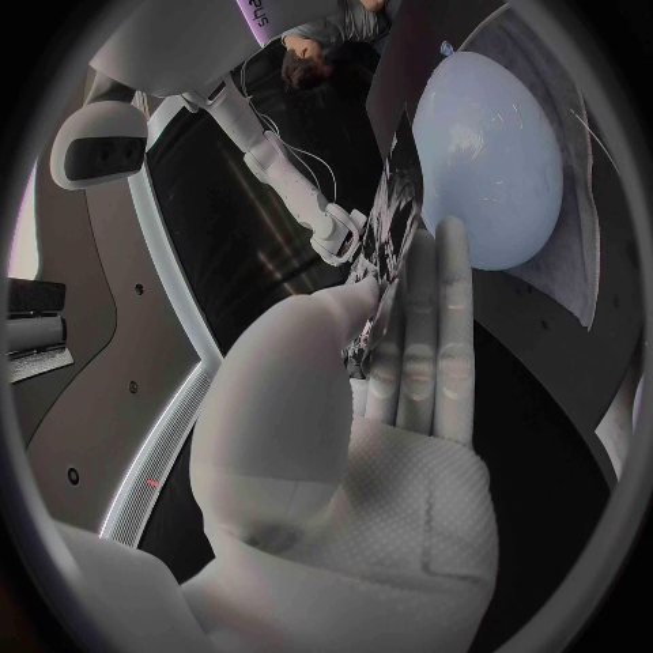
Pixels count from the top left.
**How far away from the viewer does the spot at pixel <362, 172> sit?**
1.059 m

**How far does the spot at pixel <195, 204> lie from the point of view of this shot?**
1.071 m

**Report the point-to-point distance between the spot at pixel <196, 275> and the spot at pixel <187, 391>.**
0.755 m

